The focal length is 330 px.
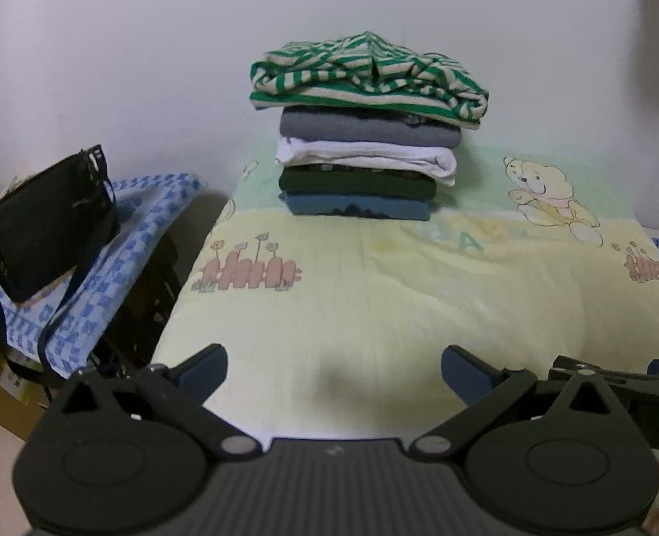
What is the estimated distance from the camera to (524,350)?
0.288 m

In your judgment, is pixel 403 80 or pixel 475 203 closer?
pixel 403 80

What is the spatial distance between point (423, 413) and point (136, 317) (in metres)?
0.525

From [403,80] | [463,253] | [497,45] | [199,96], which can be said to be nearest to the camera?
[403,80]

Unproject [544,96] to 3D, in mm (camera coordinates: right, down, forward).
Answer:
(427, -345, 496)

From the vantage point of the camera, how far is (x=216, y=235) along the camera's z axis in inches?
17.08

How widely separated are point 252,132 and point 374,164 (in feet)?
1.152

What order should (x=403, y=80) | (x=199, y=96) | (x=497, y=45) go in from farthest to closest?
(x=199, y=96) > (x=497, y=45) > (x=403, y=80)

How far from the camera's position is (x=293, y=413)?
26.0 cm

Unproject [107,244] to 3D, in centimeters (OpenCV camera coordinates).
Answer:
(-36.1, -3.8, 45.3)

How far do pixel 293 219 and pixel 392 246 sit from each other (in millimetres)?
138

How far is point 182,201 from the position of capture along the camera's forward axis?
0.554 metres

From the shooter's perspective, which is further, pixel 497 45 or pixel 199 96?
pixel 199 96

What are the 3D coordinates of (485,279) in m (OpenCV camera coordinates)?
(0.183, 0.013, 0.359)

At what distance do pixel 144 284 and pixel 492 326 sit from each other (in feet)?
1.922

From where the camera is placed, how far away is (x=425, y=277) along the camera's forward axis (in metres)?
0.366

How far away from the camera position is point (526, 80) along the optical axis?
48.2 centimetres

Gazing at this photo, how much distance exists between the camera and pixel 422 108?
31.5 cm

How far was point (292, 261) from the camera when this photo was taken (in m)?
0.389

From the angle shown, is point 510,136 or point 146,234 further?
point 510,136

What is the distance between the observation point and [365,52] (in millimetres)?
298

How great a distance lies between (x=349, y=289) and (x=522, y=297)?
0.201 meters

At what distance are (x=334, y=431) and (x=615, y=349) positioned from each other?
328 millimetres
